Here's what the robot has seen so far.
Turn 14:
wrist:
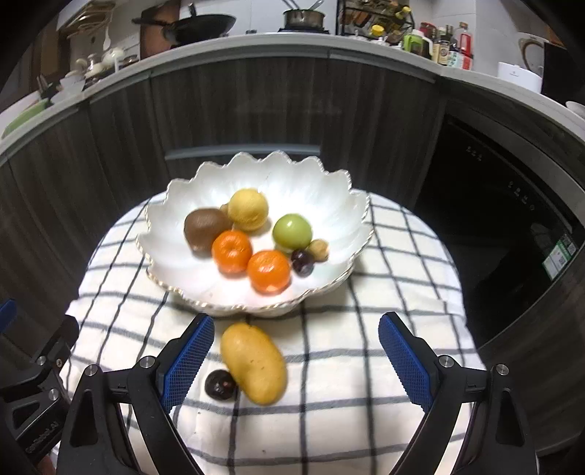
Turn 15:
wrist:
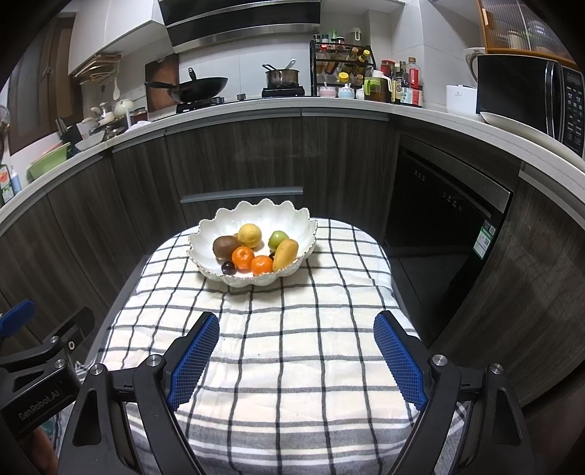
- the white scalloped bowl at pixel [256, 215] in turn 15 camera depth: 589 millimetres.
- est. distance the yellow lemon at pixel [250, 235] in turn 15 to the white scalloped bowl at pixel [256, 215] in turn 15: 114 millimetres.
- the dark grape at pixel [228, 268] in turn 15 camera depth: 447 millimetres.
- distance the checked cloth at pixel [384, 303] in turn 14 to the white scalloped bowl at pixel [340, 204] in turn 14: 144 millimetres.
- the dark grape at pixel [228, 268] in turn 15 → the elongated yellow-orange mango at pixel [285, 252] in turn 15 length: 126 millimetres.
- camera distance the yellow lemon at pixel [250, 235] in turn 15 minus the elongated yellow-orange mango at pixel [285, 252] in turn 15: 65 millimetres.
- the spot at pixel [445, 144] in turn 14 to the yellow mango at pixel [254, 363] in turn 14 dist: 782 millimetres.
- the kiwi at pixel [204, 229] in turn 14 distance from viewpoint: 252 millimetres.
